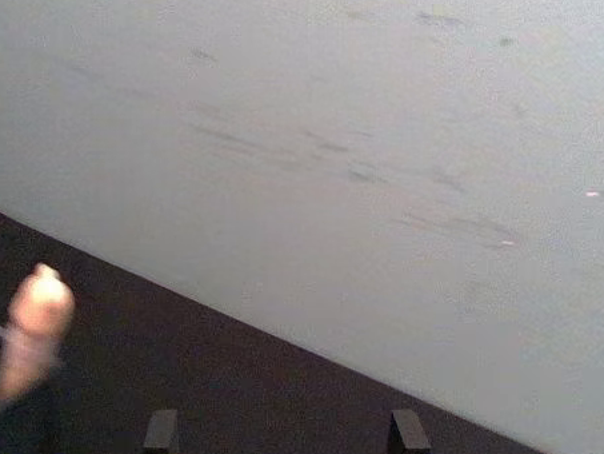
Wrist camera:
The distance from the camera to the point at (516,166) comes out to 15.2 inches.
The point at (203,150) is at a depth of 18.1 inches.
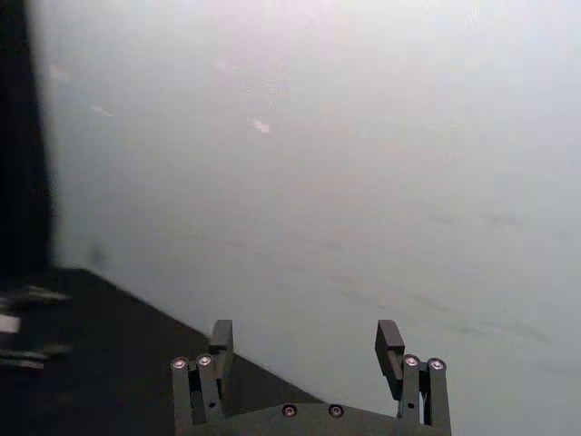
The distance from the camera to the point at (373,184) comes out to 16.1 inches.
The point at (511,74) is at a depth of 12.5 inches.
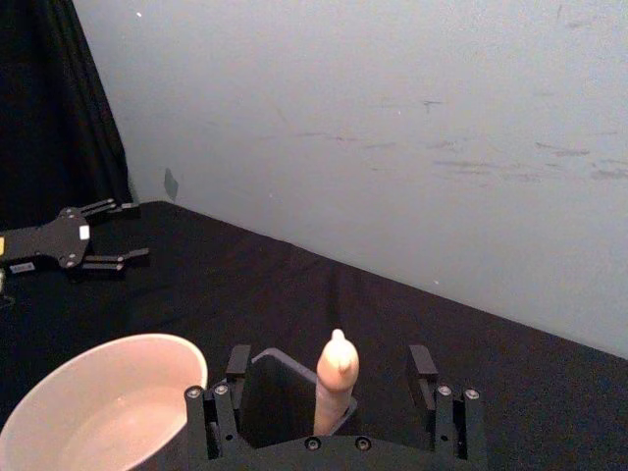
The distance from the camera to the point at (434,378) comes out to 5.7 inches.
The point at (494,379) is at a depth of 13.4 inches.
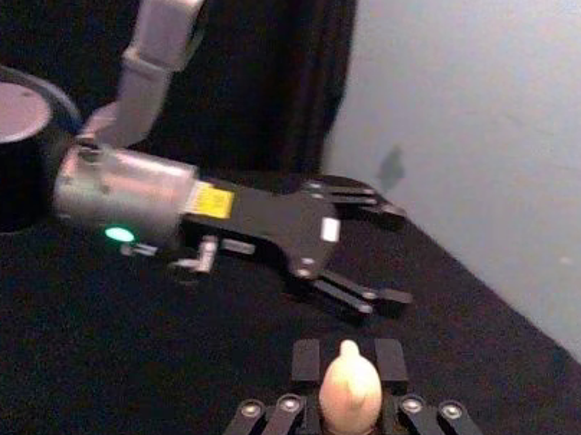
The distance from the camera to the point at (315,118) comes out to 39.2 inches.
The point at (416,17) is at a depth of 30.1 inches.
